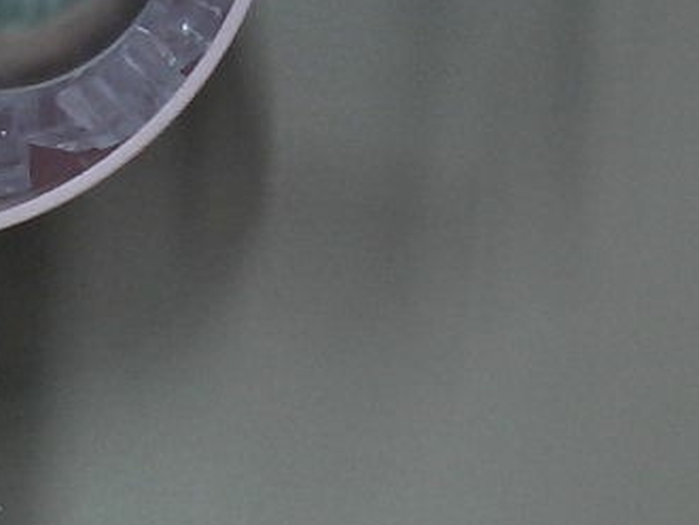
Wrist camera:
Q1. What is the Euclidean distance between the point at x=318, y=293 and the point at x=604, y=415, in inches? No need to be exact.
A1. 4 in.

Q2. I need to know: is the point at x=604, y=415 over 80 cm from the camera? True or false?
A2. False.

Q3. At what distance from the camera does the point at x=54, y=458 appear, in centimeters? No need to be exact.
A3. 32 cm.

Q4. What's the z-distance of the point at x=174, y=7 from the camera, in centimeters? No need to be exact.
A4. 26 cm.

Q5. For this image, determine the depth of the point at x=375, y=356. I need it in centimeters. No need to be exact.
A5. 33 cm.

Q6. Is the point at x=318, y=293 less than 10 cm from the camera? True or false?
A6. False.

